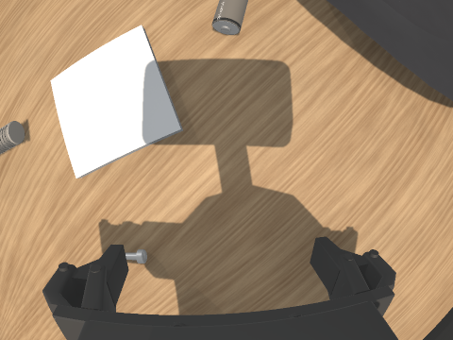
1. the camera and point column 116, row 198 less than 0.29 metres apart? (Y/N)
Y
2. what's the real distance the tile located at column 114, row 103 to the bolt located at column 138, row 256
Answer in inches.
The distance separating the tile located at column 114, row 103 and the bolt located at column 138, row 256 is roughly 3.1 inches.
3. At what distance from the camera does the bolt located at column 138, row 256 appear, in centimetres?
The depth of the bolt located at column 138, row 256 is 11.2 centimetres.
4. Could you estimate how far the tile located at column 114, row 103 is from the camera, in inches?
The depth of the tile located at column 114, row 103 is 4.4 inches.
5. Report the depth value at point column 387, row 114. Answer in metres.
The depth of point column 387, row 114 is 0.112 metres.
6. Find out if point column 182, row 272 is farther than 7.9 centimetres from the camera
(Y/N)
Y
